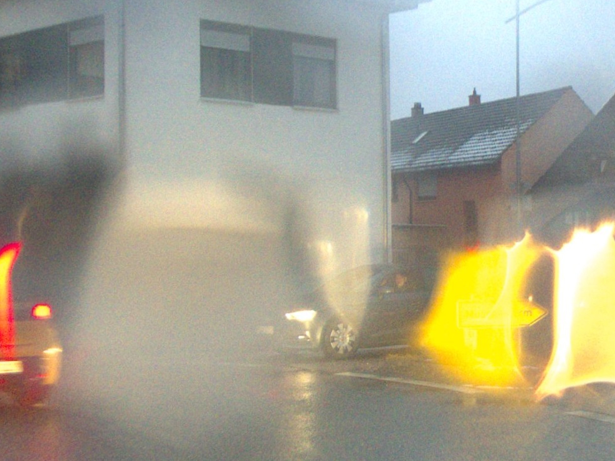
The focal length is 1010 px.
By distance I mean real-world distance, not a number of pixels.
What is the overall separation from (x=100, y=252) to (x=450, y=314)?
29.9ft

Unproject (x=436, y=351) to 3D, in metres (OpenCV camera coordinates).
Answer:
(1.66, 1.48, 12.90)

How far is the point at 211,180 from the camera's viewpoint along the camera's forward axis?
2285cm

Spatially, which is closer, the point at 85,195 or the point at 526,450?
the point at 526,450

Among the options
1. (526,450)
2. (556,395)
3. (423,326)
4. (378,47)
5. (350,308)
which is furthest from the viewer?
(378,47)

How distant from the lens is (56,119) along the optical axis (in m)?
23.7

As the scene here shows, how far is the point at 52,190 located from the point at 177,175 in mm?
3316

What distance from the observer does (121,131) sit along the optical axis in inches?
872

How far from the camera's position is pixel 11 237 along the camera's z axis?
20.9 m

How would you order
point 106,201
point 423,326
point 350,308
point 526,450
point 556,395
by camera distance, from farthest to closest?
point 106,201 → point 350,308 → point 423,326 → point 556,395 → point 526,450

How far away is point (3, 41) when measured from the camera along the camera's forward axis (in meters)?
25.1

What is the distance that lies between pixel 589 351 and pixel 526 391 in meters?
2.37

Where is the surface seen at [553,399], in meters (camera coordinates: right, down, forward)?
(2.65, 1.74, 10.64)

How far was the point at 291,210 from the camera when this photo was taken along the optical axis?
2411 cm

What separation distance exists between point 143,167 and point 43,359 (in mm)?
12552

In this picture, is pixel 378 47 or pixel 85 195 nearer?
pixel 85 195

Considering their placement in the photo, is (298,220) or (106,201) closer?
(106,201)

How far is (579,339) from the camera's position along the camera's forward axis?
12.8 metres

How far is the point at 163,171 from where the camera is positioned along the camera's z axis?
22.2 m

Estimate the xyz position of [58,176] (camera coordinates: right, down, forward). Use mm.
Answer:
(-5626, -1174, 23587)

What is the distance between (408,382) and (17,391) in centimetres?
504

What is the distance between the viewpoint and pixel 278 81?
943 inches

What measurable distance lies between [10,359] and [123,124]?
13.1 metres
